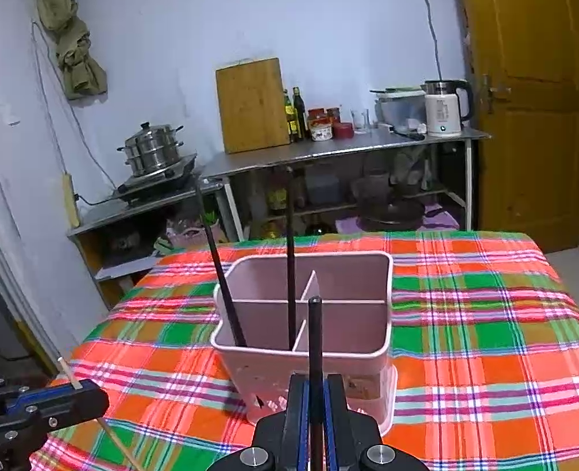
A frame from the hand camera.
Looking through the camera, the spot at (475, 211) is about 154.4 centimetres away.
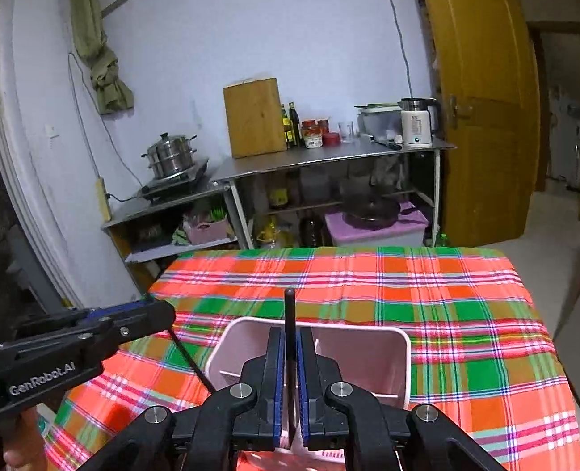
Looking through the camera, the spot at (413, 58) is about 132.4 centimetres away.
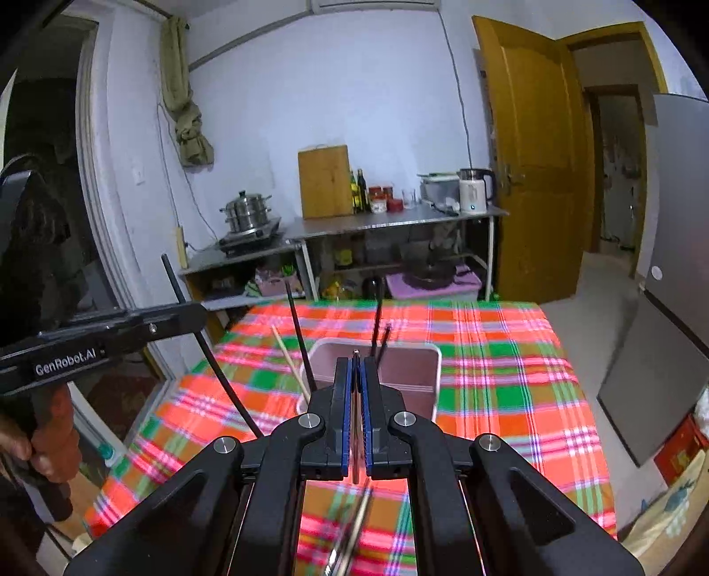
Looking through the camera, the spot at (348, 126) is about 144.7 centimetres away.
